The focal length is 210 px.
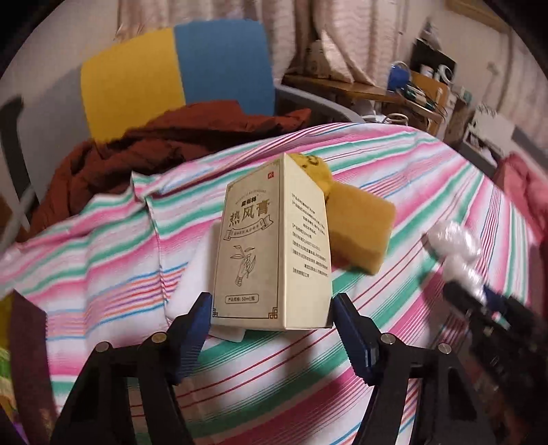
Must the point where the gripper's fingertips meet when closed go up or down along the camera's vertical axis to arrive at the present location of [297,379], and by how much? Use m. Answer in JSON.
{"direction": "down", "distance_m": 0.056}

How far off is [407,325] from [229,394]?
14.2 centimetres

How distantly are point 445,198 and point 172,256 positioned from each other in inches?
14.93

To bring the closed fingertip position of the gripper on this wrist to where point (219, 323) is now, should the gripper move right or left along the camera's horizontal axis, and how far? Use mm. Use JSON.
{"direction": "left", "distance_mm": 28}

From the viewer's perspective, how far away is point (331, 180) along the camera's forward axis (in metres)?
0.182

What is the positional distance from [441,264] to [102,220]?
1.293 ft

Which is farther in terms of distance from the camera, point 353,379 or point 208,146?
point 208,146

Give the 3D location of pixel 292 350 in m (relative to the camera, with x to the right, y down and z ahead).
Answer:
(0.013, 0.075, 0.128)

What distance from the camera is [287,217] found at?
0.103 metres

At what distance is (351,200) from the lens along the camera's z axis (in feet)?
0.565

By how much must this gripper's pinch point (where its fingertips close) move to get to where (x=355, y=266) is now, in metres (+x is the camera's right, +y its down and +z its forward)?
(0.072, -0.011, 0.042)

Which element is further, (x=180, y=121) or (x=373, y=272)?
(x=180, y=121)

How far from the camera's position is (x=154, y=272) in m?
0.158

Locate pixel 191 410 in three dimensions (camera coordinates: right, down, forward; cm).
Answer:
(-5.2, 10.9, 9.4)

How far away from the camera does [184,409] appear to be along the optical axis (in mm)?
93

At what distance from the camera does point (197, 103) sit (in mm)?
375

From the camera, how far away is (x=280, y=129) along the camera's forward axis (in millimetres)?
389

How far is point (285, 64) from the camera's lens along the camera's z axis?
77.4 centimetres

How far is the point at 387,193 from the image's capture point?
242 millimetres

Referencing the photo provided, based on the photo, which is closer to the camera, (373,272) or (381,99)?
(373,272)

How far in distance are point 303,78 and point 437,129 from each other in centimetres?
144.1

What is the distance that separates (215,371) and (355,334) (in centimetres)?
9.3

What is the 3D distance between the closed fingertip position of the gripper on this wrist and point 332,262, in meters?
0.070

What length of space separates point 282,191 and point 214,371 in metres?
0.120

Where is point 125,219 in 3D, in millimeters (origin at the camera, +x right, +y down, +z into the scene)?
(-172, -22, 203)

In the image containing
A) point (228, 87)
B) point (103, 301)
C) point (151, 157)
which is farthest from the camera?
point (228, 87)

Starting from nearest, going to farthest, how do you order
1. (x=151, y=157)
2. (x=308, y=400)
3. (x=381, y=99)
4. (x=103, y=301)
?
(x=308, y=400), (x=103, y=301), (x=151, y=157), (x=381, y=99)
